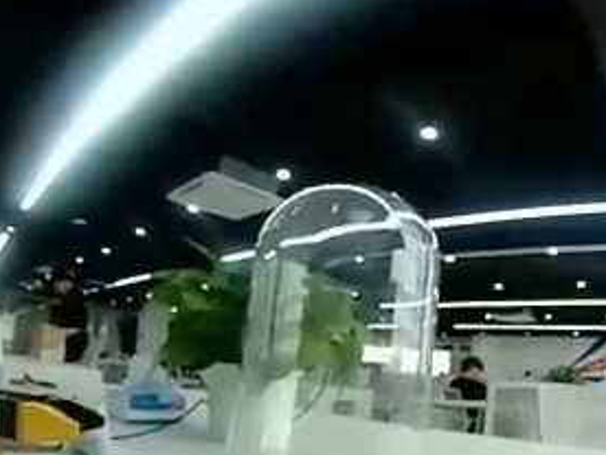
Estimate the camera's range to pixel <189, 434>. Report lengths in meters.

approx. 0.743 m

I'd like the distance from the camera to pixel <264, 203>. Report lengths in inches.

approx. 173.5 in

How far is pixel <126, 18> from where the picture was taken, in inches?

approx. 102.1 in

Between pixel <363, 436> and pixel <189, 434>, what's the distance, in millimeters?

approx. 546 mm

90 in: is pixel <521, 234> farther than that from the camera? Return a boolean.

true

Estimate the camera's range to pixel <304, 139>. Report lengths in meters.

approx. 3.763 m

